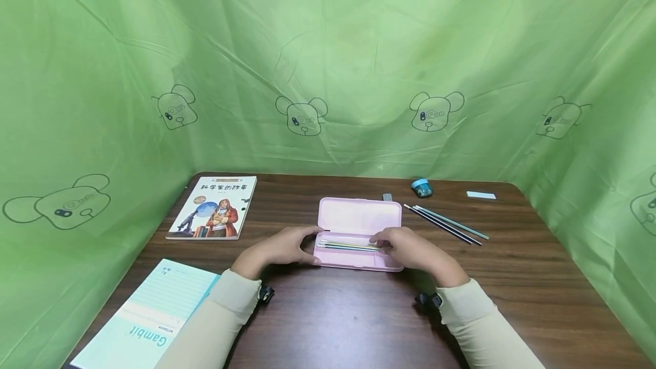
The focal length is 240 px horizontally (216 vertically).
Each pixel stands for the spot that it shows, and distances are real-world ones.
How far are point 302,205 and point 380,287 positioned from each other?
0.962 feet

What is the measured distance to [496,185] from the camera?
28.07 inches

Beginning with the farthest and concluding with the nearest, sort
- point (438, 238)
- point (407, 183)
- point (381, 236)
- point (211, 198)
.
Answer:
point (407, 183) > point (211, 198) > point (438, 238) > point (381, 236)

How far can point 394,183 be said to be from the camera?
0.737 meters

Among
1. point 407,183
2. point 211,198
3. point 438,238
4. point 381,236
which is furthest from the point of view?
point 407,183

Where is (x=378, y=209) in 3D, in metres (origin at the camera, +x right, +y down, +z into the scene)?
(0.120, 0.071, 0.583)

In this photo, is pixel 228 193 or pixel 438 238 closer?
pixel 438 238

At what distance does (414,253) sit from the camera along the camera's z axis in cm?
42.1

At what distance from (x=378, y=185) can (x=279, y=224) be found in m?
0.322

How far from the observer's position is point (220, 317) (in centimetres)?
37.8

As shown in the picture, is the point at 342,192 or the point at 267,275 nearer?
the point at 267,275

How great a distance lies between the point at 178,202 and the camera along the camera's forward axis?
0.670 meters

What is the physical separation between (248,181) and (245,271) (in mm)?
360

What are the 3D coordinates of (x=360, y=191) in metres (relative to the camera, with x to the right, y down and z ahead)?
(0.091, 0.026, 0.702)

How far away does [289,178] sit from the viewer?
754 mm

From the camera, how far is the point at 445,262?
40.4 cm

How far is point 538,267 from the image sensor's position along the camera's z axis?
20.90 inches

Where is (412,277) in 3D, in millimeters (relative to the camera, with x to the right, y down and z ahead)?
(177, 225, 513)

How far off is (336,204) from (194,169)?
0.458 meters

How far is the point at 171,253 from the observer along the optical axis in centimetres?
54.4

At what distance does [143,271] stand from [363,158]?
603 mm

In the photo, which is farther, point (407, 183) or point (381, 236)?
point (407, 183)

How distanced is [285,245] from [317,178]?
340mm
